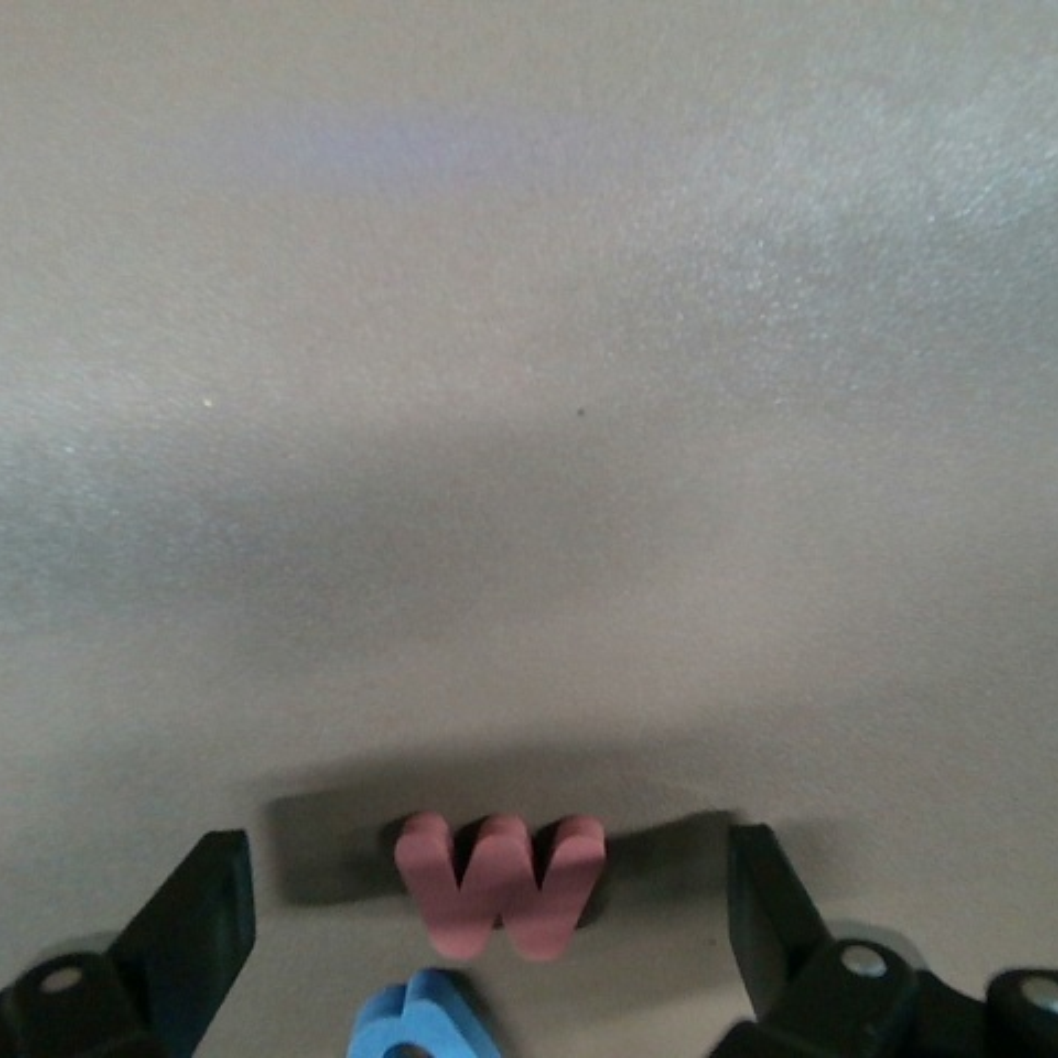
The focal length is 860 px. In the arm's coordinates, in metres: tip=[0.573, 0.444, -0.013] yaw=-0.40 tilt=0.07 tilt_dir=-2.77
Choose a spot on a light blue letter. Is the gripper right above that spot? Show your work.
Light blue letter: pixel (428, 1019)
Where the gripper would land: (490, 842)
Gap right in the picture: about -0.011 m
Gap up in the picture: about -0.026 m
Picture right, in the arm's axes = (cos(yaw), sin(yaw)) = (cos(-0.40), sin(-0.40)) = (0.921, -0.389)
Picture up, in the arm's axes = (-sin(yaw), cos(yaw)) = (0.389, 0.921)
Move = gap right * picture right + gap up * picture up = -0.011 * (0.921, -0.389) + (-0.026) * (0.389, 0.921) = (-0.020, -0.020) m
Target = tip + move = (0.573, 0.444) + (-0.020, -0.020) = (0.553, 0.424) m
Length of the move = sqrt((-0.020)^2 + (-0.020)^2) = 0.028 m
Lined up (within 0.02 m)? 0.028 >= 0.02, so no
